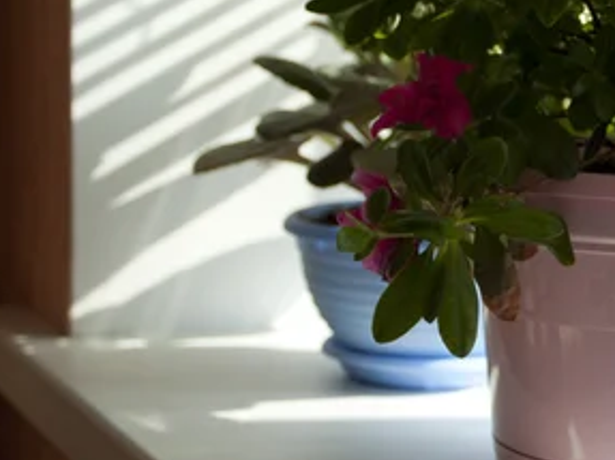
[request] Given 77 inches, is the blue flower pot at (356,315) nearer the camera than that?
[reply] Yes.
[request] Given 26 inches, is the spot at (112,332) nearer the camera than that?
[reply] No.
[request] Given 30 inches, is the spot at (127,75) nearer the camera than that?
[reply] No.
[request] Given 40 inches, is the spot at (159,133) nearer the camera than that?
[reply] No.
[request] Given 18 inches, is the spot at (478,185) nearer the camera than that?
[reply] No.
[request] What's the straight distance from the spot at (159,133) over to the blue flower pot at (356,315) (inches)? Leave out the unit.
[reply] 9.3
